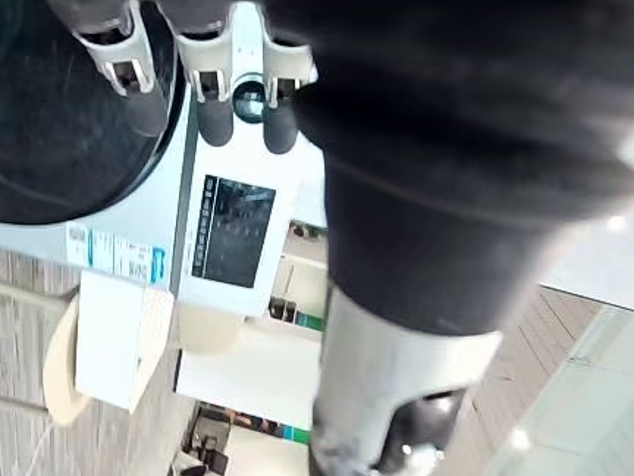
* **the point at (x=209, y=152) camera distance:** 46 cm
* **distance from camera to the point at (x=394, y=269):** 7 cm
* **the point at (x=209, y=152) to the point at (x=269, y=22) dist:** 42 cm
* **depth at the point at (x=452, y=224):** 6 cm
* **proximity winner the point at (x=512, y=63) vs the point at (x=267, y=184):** the point at (x=512, y=63)
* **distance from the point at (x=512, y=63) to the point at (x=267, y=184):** 44 cm
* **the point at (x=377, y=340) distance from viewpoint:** 10 cm
